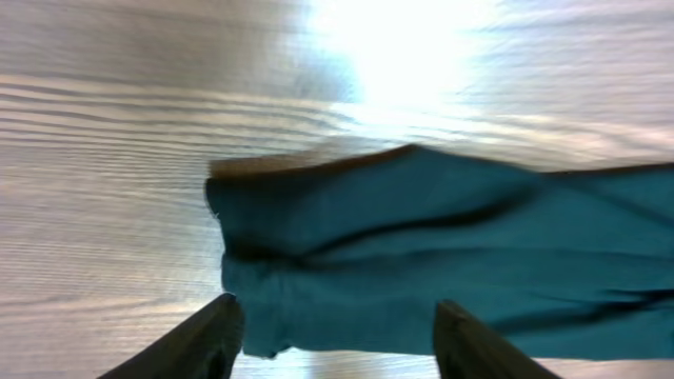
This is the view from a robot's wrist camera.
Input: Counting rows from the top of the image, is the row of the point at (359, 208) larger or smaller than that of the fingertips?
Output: smaller
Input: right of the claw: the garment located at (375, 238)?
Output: yes
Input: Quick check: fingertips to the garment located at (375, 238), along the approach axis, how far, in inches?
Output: 5.3 inches
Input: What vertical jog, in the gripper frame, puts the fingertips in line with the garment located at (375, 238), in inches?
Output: down by 2.6 inches
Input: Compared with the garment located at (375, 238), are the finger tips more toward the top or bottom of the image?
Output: bottom
